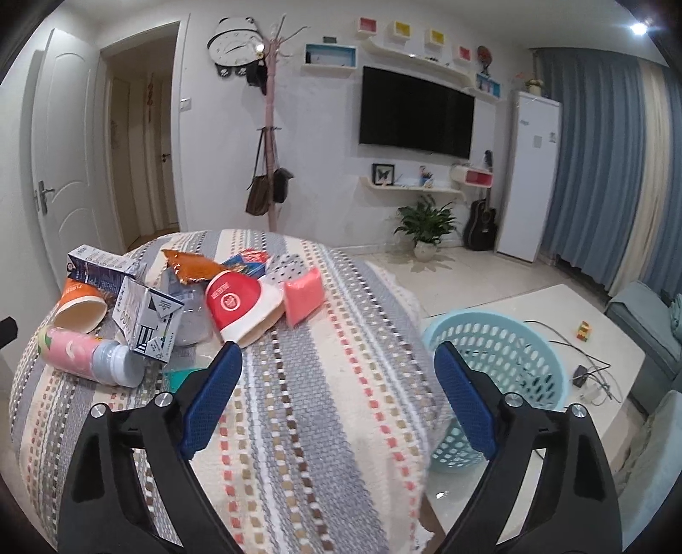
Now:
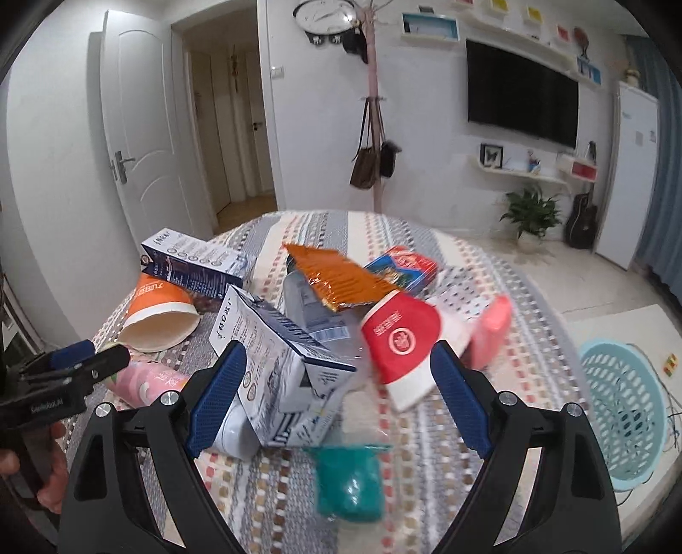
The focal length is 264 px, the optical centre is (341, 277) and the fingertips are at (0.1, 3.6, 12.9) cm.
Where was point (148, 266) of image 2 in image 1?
[72, 273]
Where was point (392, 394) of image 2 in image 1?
[224, 337]
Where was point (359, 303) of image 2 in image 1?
[202, 279]
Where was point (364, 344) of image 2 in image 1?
[206, 305]
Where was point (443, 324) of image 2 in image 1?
[263, 291]
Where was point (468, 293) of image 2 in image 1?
[294, 273]
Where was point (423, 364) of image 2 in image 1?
[244, 316]
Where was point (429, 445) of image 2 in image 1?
[254, 375]
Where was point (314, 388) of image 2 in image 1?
[158, 312]
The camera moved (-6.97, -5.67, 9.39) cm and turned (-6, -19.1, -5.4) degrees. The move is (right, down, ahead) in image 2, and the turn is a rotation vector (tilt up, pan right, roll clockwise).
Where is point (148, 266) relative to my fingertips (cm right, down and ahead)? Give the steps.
Same point in image 1: (72, 273)
Lens distortion: too large to triangulate
Depth by eye ≈ 23.8 cm
Right of the camera ≈ -21.8 cm
Down from the camera ≈ -1.2 cm
Offset = (right, down, depth) - fingertips = (-21.8, -1.2, 23.8) - (0.1, 3.6, 12.9) = (-21.9, -4.8, 10.9) cm
Would closing now pinch that exact spot? no
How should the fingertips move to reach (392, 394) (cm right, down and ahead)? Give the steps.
Same point in image 1: (224, 337)
Lens distortion: small
Corrected for the turn = (224, 337) rotated by (6, 19.1, 5.4) degrees = (317, 298)
Shift in y = 298 - 394 = -96 px
Pixels from centre = 298 - 277 = 21 px
Depth = (focal length * move down - pixels from centre * move ahead) / shift = (264 * (-5.67) - 21 * 9.39) / (-96) = (-1496.88 - 197.19) / (-96) = -1694.07 / (-96) = 17.6 cm
Right of the camera ≈ 3.7 cm
Down from the camera ≈ 8.6 cm
Offset = (right, down, depth) - fingertips = (3.7, 8.6, 17.6) - (0.1, 3.6, 12.9) = (3.6, 5.0, 4.7) cm
Would closing now pinch that exact spot? no
